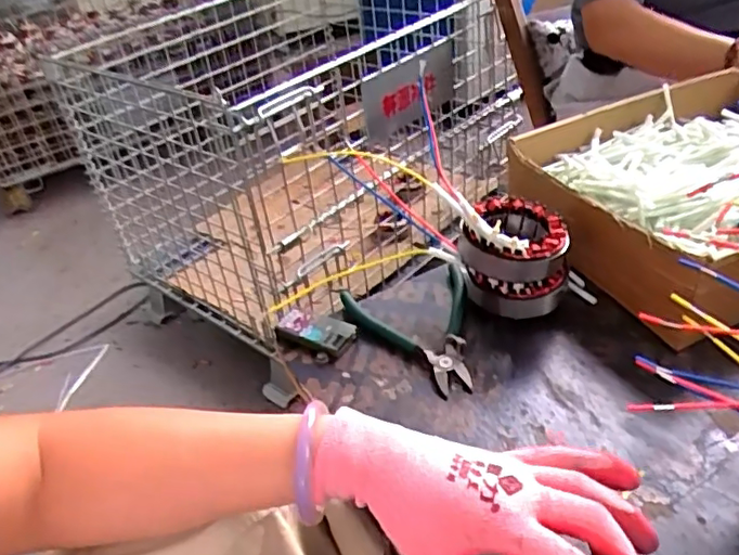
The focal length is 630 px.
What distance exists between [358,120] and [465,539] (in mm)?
993

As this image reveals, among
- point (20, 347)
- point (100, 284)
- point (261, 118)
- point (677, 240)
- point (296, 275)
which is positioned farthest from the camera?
point (100, 284)

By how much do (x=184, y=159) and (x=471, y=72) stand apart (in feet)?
1.960

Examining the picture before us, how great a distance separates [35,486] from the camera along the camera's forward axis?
35.3 cm

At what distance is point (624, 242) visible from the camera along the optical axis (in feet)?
1.625

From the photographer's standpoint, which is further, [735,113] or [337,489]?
[735,113]

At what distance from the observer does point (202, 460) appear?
1.184ft

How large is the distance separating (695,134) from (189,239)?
98.4 centimetres

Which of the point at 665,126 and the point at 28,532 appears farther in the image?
the point at 665,126

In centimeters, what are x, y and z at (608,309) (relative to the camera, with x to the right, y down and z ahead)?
(20.9, 2.8, 55.3)

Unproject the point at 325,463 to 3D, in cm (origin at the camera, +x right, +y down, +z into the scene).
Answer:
(-2.4, 10.2, 34.7)

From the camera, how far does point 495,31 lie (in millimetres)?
1260

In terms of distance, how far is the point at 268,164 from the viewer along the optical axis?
102.0 cm

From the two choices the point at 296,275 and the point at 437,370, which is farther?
the point at 296,275

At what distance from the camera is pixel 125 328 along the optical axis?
1.519m

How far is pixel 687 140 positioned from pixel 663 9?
385mm

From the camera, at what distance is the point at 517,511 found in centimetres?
32.4

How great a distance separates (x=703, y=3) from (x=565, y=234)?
0.605 meters

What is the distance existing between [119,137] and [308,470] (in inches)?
42.25

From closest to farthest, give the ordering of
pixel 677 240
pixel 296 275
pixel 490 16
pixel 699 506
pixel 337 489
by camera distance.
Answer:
pixel 337 489
pixel 699 506
pixel 677 240
pixel 296 275
pixel 490 16

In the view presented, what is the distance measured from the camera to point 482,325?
545 millimetres

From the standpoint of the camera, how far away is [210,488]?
361mm

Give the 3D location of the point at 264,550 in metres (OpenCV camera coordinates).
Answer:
(-0.068, 0.176, 0.409)
